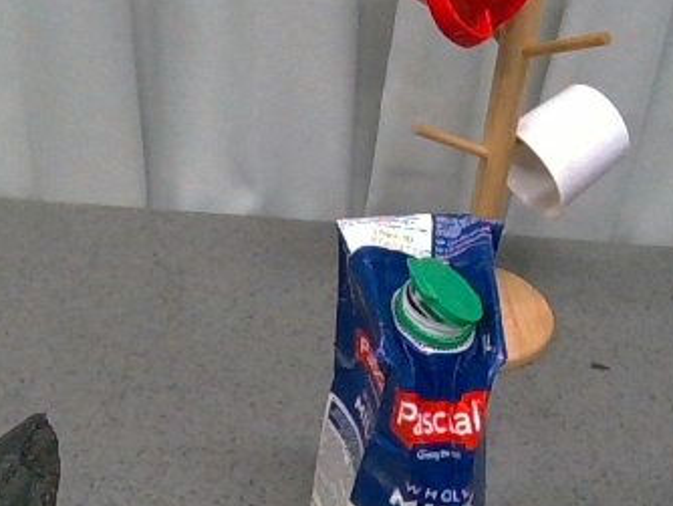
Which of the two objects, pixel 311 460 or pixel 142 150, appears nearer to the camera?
pixel 311 460

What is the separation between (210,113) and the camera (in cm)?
68.7

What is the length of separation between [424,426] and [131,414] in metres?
0.272

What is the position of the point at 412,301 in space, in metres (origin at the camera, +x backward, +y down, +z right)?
(-0.286, 0.017, 0.027)

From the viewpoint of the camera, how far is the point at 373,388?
0.300 m

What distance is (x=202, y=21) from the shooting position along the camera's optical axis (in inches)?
25.51

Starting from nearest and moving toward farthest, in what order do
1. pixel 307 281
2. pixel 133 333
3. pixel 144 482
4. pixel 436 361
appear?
pixel 436 361 < pixel 144 482 < pixel 133 333 < pixel 307 281

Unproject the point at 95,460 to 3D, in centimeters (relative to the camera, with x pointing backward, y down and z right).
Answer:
(-46.1, 12.1, -14.1)

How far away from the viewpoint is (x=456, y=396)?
0.924 feet

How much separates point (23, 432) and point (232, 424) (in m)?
0.415

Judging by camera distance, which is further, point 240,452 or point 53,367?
point 53,367

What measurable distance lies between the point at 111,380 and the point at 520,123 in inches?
12.60

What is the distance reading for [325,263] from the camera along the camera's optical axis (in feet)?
2.200

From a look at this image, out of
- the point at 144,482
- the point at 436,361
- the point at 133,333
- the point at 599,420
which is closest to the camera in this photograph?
the point at 436,361

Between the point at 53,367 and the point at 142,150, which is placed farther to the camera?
the point at 142,150

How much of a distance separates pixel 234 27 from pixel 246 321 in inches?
9.37

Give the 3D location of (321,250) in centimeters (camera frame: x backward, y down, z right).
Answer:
(-68.7, -0.1, -1.3)

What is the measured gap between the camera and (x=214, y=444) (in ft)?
1.573

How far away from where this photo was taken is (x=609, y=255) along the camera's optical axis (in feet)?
2.361

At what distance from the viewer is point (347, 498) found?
319 millimetres

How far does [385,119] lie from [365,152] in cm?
4.4

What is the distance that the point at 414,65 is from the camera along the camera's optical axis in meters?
0.647

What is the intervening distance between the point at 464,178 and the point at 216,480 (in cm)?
36.1
